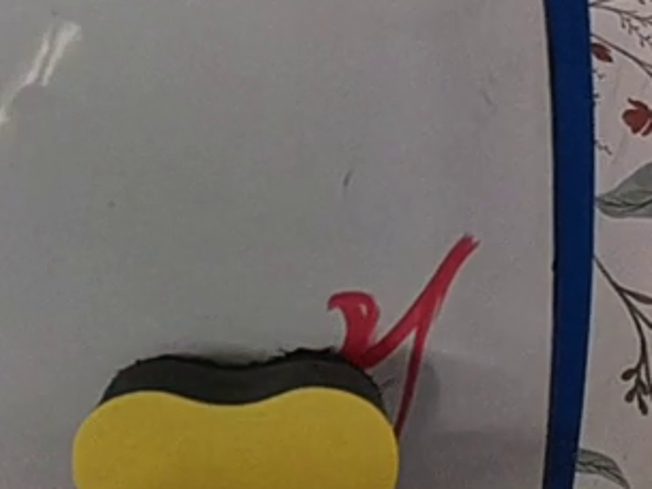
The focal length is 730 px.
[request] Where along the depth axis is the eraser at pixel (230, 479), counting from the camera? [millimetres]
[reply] 82 mm.
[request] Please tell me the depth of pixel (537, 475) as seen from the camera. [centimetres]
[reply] 12.4 cm.
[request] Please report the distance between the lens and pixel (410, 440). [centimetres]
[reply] 11.2 cm.
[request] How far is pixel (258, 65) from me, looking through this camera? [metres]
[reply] 0.079 m.
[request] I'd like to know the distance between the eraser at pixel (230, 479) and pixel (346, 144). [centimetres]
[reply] 4.1 cm.
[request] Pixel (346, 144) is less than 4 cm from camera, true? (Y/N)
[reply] N.
